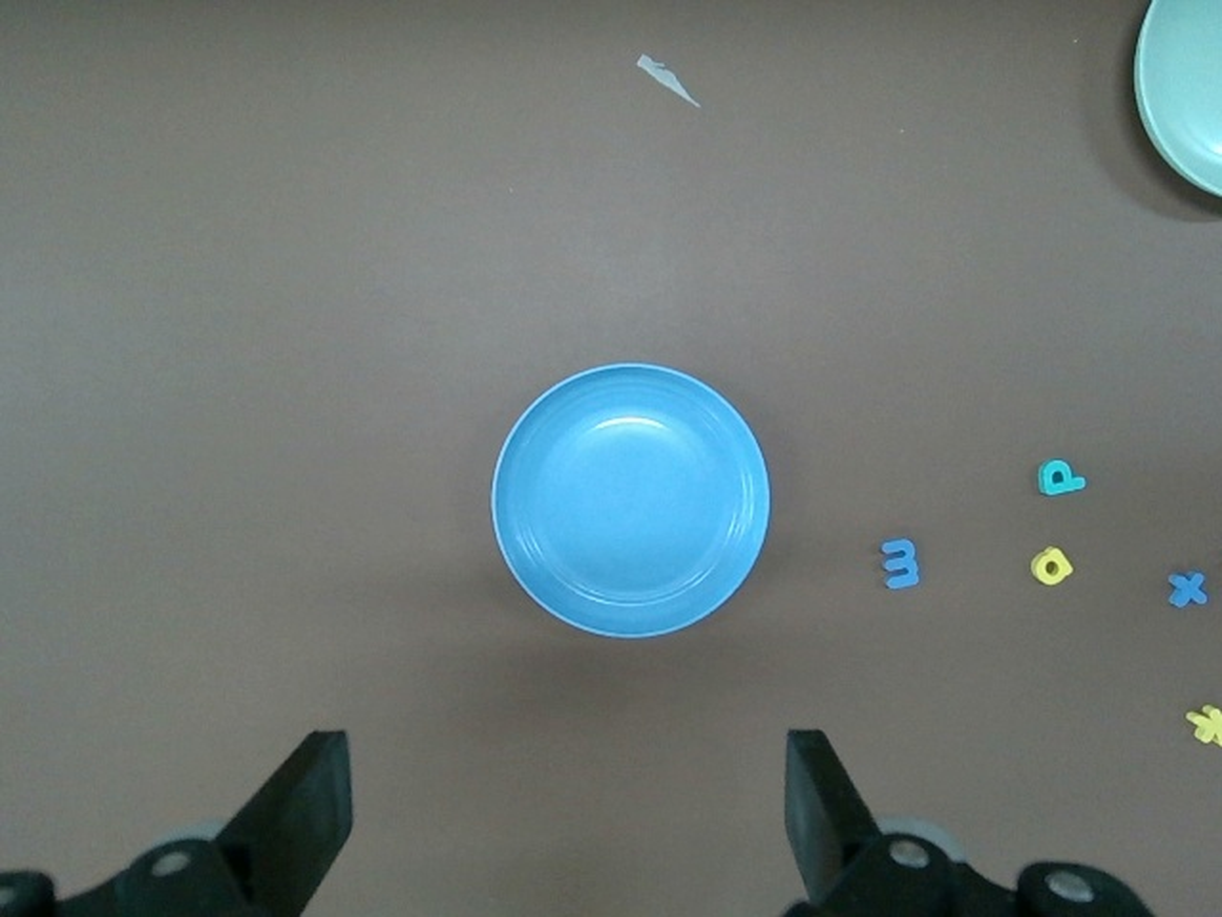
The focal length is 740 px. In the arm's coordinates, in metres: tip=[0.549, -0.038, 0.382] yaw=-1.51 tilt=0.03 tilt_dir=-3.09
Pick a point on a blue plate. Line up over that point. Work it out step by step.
Blue plate: at (632, 501)
Spot straight below the gripper: (603, 489)
Error right in the picture: about 0.021 m
Error up in the picture: about -0.009 m
Picture right, in the arm's axes = (cos(yaw), sin(yaw)) = (cos(-1.51), sin(-1.51)) = (0.061, -0.998)
Picture up, in the arm's axes = (-sin(yaw), cos(yaw)) = (0.998, 0.061)
Move = error right * picture right + error up * picture up = 0.021 * (0.061, -0.998) + (-0.009) * (0.998, 0.061) = (-0.008, -0.022) m
Target = tip + move = (0.549, -0.038) + (-0.008, -0.022) = (0.541, -0.060) m
Length of the move = sqrt((-0.008)^2 + (-0.022)^2) = 0.023 m
Lined up already (within 0.02 m)? 0.023 >= 0.02, so no
